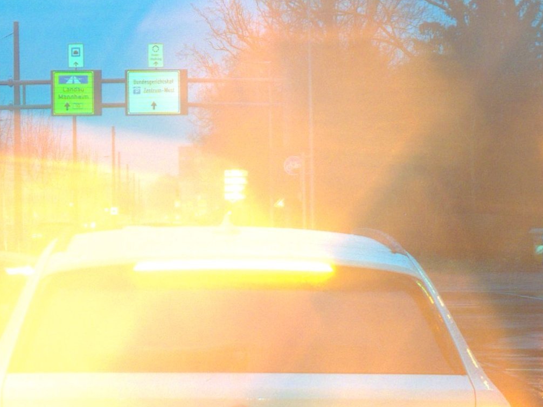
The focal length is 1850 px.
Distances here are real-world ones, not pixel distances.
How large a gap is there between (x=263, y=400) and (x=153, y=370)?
12.1 inches

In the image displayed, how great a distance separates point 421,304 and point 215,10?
6460cm

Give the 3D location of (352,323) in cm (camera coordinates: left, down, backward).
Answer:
(-22, 32, -496)

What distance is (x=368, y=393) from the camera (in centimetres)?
495

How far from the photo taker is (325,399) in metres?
4.93

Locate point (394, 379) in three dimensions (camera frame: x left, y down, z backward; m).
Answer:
(-0.33, 0.47, -4.94)

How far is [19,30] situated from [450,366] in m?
64.8

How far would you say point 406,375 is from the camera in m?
4.97

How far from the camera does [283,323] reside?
4.95 m

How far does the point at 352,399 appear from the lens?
4.94m

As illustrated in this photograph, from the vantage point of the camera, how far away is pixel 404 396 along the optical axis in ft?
16.3

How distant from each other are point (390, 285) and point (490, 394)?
1.38 feet

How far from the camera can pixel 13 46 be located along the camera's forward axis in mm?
68648

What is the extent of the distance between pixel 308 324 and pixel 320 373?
13 cm

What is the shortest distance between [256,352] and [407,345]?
0.40 m

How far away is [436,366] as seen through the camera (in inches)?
196

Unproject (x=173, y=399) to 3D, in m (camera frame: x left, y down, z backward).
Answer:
(0.26, 0.52, -4.90)

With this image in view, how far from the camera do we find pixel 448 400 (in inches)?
196
